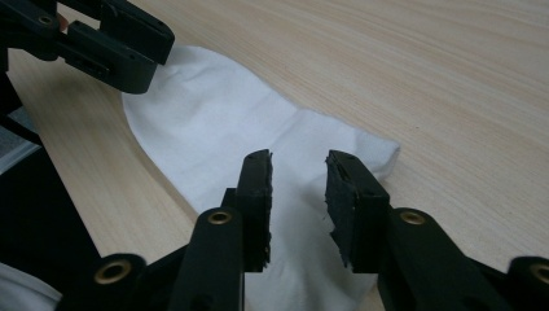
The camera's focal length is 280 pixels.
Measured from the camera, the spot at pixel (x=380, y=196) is 0.07 m away.
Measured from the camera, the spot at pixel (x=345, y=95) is 0.17 m away.
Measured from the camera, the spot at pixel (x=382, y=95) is 0.16 m away.
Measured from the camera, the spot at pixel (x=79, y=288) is 0.05 m away.
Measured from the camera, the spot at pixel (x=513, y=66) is 0.16 m away.
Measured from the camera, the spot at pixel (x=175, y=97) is 0.18 m away.
